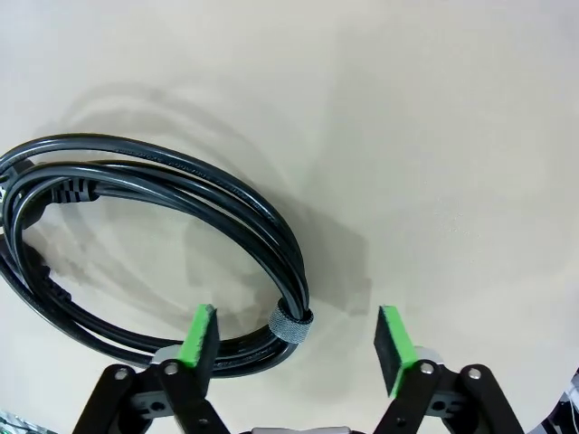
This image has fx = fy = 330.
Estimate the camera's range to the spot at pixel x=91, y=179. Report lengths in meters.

0.112 m

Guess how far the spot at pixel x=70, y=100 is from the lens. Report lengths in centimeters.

12.6 cm

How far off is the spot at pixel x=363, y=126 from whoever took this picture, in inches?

5.2 in

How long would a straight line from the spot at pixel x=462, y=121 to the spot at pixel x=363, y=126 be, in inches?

1.9 in

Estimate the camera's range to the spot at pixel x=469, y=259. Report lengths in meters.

0.153 m

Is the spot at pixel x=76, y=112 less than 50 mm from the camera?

no

